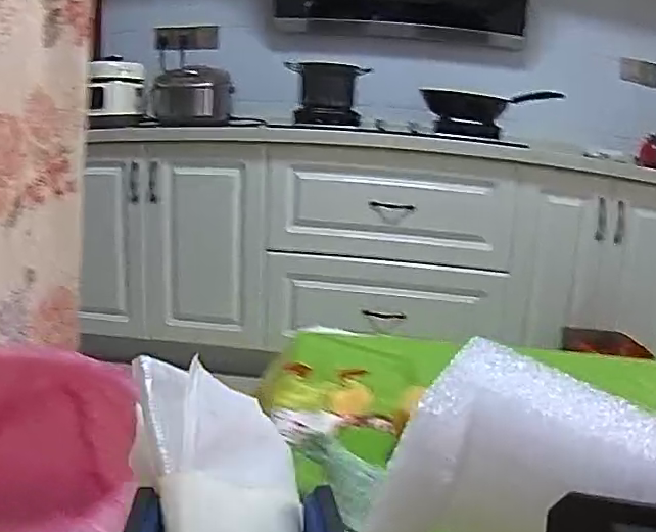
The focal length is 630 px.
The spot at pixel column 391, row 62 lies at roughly 2.23 m from the camera.
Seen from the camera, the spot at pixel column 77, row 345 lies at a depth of 0.72 m.
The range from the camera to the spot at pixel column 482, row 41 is 2.19 m.
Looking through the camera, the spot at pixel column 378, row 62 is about 2.24 m away.
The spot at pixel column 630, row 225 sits 1.74 m from the camera.
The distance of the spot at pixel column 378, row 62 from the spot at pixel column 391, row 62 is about 0.05 m.
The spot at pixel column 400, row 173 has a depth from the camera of 1.79 m.
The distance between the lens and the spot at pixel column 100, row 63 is 1.96 m.
